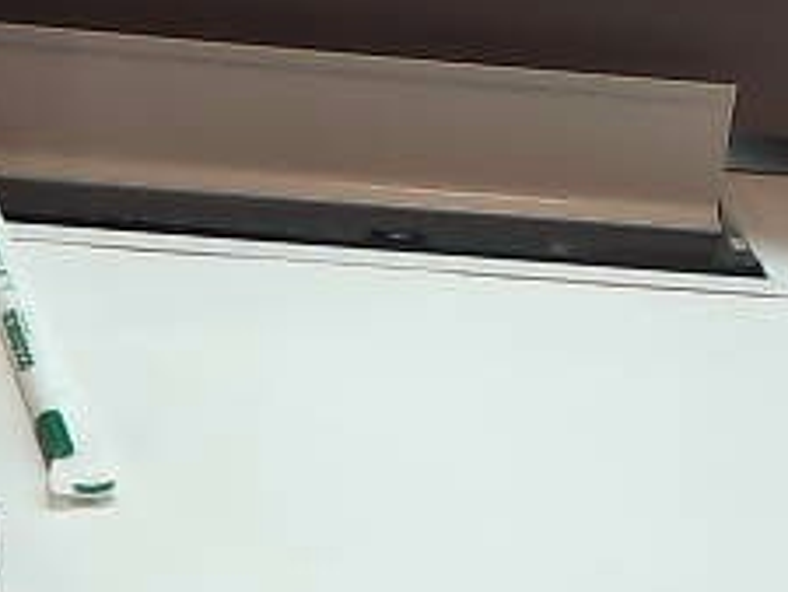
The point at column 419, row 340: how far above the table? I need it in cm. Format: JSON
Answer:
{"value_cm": 0.0}
